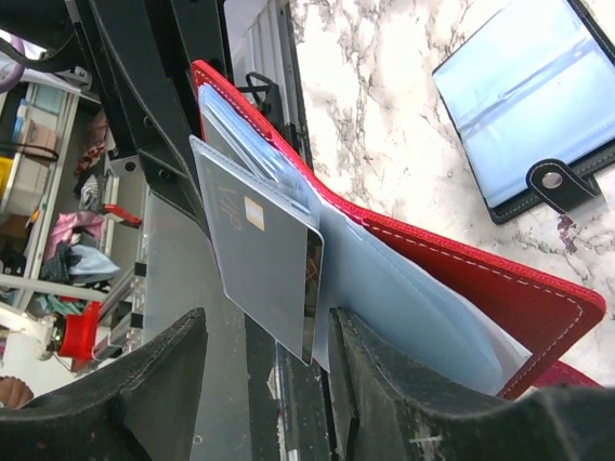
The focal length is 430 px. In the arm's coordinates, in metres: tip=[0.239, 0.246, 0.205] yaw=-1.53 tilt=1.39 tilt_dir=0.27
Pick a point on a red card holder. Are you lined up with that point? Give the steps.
Red card holder: pixel (546, 311)
Where the gripper would land if lowered straight down: (304, 325)
Error right in the picture ≈ 0.074 m
Error up in the picture ≈ -0.009 m, after correcting for the viewing angle (in raw pixels, the point is above the landing spot)
Picture right, in the arm's axes = (cos(yaw), sin(yaw)) = (cos(-1.53), sin(-1.53)) = (0.041, -0.999)
Picture up, in the arm's axes = (-sin(yaw), cos(yaw)) = (0.999, 0.041)
Move = error right × picture right + error up × picture up = 0.074 × (0.041, -0.999) + (-0.009) × (0.999, 0.041) = (-0.006, -0.074) m
Target = tip + move = (0.239, 0.246) + (-0.006, -0.074) = (0.233, 0.172) m
Distance to move = √((-0.006)² + (-0.074)²) = 0.074 m
Lined up (within 0.02 m)? 0.074 ≥ 0.02, so no
